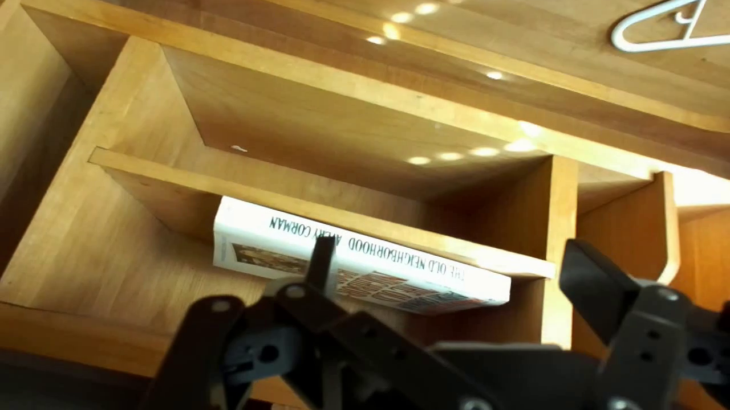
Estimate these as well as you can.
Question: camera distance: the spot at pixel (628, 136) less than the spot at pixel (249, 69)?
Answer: No.

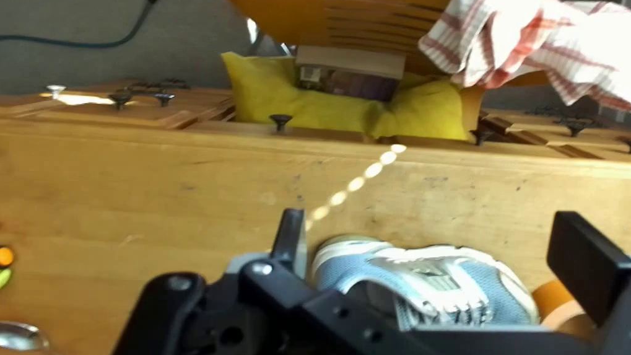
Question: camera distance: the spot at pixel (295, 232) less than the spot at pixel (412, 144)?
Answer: Yes.

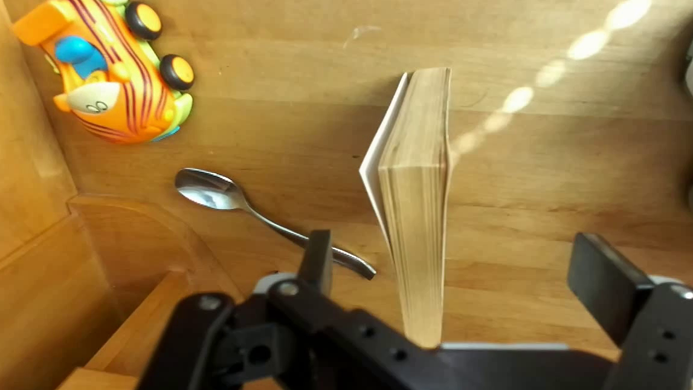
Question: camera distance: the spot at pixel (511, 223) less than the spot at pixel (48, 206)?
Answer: Yes.

